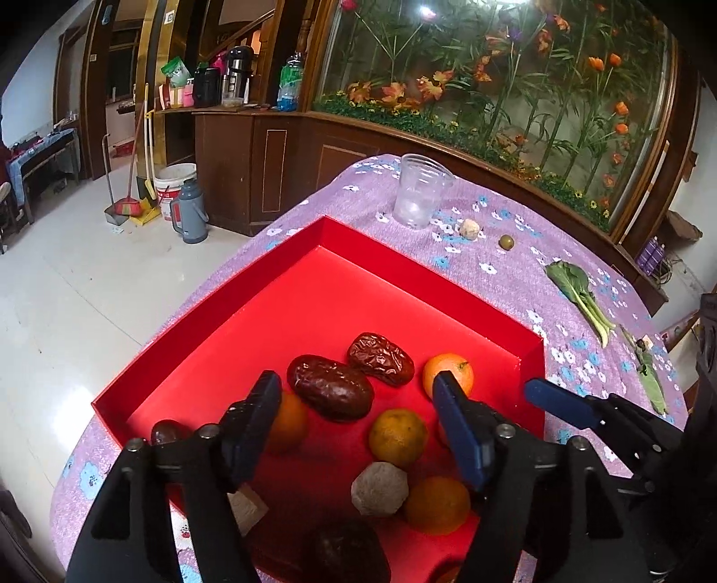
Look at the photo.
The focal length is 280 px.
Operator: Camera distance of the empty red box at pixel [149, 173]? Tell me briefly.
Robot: I can't find the empty red box in this picture.
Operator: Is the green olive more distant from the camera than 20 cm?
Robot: yes
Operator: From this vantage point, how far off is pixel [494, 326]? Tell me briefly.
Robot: 22.4 cm.
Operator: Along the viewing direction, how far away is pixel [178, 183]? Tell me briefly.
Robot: Pixel [178, 183] sits about 123.3 cm away.
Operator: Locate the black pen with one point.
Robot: The camera can't see the black pen from here.
